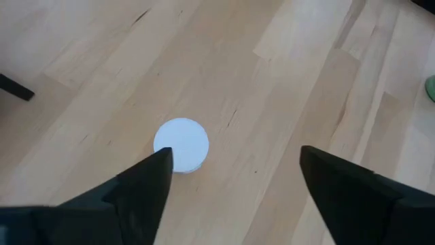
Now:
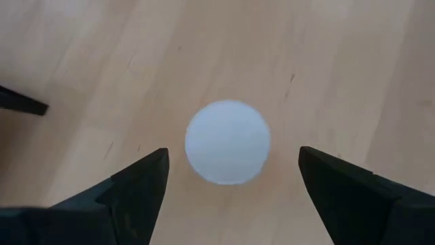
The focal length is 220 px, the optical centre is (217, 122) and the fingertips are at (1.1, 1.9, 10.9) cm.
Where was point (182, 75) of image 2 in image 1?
[157, 92]
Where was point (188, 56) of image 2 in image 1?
[165, 79]
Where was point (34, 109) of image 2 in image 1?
[21, 93]
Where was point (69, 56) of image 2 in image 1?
[64, 59]
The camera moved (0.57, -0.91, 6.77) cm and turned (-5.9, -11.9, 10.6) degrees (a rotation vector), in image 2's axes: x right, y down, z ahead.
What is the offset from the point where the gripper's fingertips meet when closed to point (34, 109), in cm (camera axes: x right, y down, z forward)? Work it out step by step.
In image 1: (21, 93)
Lens distortion: small
With the camera's turn undone = (21, 93) rotated by (5.9, 11.9, -10.6) degrees = (86, 104)
Disparity in x = 86 − 34 = 52 px
Pixels from centre = 86 − 217 = -131 px
Depth = (focal length × move right − pixels from centre × move ahead) ÷ disparity = (220 × 0.57 − (-131) × 6.77) ÷ 52 = (125.4 − (-886.87)) ÷ 52 = 1012.27 ÷ 52 = 19.5 cm
Right of the camera ≈ -16.5 cm
Down from the camera ≈ -1.1 cm
From the fingertips = (right, down, depth) − fingertips = (-16.5, -1.1, 19.5) − (1.1, 1.9, 10.9) = (-17.6, -3.0, 8.6) cm
Between the fingers? no
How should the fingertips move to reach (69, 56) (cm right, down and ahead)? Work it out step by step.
In image 1: (64, 59)
Lens distortion: small
With the camera's turn undone = (64, 59) rotated by (5.9, 11.9, -10.6) degrees = (111, 66)
Disparity in x = 111 − 69 = 42 px
Pixels from centre = 111 − 217 = -106 px
Depth = (focal length × move right − pixels from centre × move ahead) ÷ disparity = (220 × 0.57 − (-106) × 6.77) ÷ 42 = (125.4 − (-717.62)) ÷ 42 = 843.02 ÷ 42 = 20.1 cm
Right of the camera ≈ -13.7 cm
Down from the camera ≈ -6.0 cm
From the fingertips = (right, down, depth) − fingertips = (-13.7, -6.0, 20.1) − (1.1, 1.9, 10.9) = (-14.8, -7.9, 9.2) cm
Between the fingers? no
